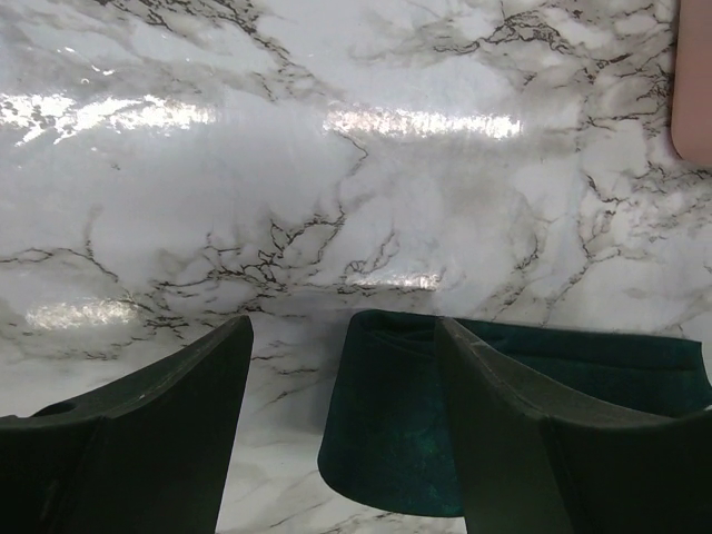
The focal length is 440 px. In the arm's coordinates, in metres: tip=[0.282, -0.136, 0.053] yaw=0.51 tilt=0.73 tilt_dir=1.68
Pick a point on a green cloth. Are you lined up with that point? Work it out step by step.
Green cloth: pixel (384, 455)
Where the gripper would land if lowered vertically: (313, 297)
Error right in the image ≈ 0.021 m
Error up in the image ≈ -0.060 m
Image right, in the arm's axes = (cos(yaw), sin(yaw)) = (cos(0.51), sin(0.51)) = (0.873, 0.488)
Image up, in the arm's axes = (-sin(yaw), cos(yaw)) = (-0.488, 0.873)
Move = error right × image right + error up × image up = 0.021 × (0.873, 0.488) + (-0.060) × (-0.488, 0.873) = (0.048, -0.042) m
Target = tip + move = (0.282, -0.136) + (0.048, -0.042) = (0.330, -0.178) m
Length of the move = √(0.048² + (-0.042)²) = 0.064 m
Lined up (within 0.02 m)? 0.064 ≥ 0.02, so no
